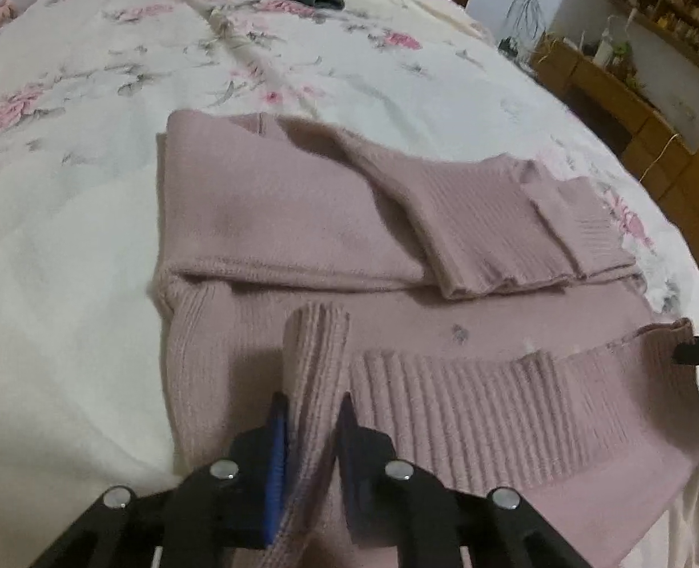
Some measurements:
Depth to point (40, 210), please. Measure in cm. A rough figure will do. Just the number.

15

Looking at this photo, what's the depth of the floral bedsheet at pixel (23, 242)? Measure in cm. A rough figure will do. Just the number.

13

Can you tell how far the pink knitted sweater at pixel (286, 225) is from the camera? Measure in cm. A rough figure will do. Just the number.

20

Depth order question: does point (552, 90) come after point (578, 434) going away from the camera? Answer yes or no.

yes

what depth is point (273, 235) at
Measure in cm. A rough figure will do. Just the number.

19

